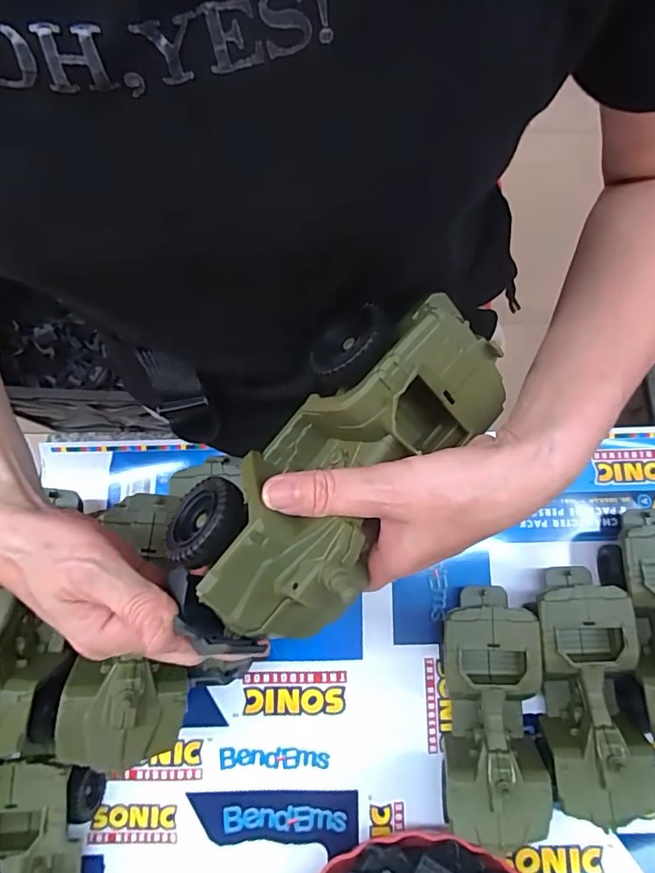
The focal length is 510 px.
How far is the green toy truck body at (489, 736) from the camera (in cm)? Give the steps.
Endpoints: (492, 585), (500, 854)
Real size ≈ 22.8 cm
Size in pixels = sqrt((500 - 492)^2 + (854 - 585)^2) = 269 px
Depth = focal length * real size / size in pixels = 510 * 22.8 / 269 = 43.2 cm
